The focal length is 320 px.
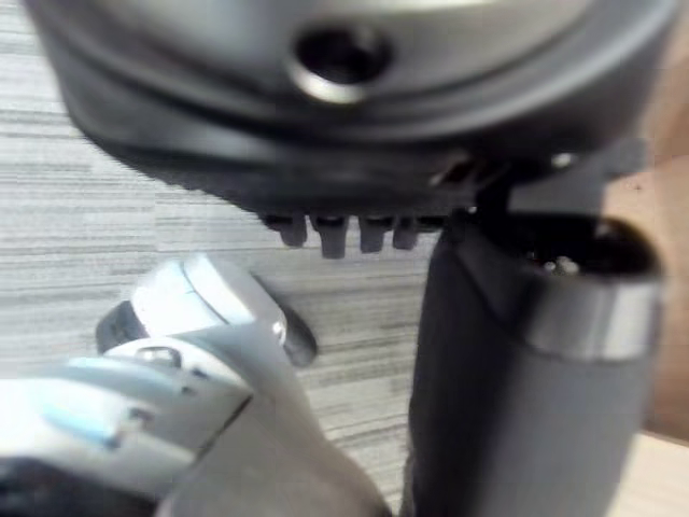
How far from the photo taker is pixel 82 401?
9.4 cm

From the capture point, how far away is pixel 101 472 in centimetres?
7.7

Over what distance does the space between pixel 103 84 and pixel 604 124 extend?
6.9cm

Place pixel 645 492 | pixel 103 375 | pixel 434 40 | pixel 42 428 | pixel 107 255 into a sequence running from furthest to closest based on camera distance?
1. pixel 107 255
2. pixel 645 492
3. pixel 103 375
4. pixel 42 428
5. pixel 434 40

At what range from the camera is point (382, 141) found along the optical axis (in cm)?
4.7

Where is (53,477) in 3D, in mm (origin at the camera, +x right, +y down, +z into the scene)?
(-70, 45, 72)

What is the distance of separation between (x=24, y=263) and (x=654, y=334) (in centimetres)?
63.9

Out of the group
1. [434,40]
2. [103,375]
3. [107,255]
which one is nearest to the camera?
[434,40]

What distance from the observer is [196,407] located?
109 millimetres

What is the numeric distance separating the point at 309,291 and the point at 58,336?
35.3 centimetres

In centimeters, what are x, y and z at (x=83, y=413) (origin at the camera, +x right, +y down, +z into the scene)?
(-7.8, 3.8, 9.1)

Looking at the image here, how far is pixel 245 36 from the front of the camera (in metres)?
0.038

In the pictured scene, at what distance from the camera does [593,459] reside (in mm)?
41

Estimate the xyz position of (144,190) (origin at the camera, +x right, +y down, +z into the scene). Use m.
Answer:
(-0.334, -0.141, 0.503)

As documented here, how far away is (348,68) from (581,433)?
0.056 m

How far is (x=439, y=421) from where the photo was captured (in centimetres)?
5.3

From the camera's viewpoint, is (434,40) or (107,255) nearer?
(434,40)

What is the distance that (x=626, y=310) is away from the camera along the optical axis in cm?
3.8

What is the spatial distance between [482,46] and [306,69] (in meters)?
0.022

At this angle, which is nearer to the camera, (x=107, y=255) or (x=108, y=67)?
(x=108, y=67)

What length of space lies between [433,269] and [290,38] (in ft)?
0.138

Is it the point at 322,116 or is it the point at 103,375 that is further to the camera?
the point at 103,375

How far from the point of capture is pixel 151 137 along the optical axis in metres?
0.049
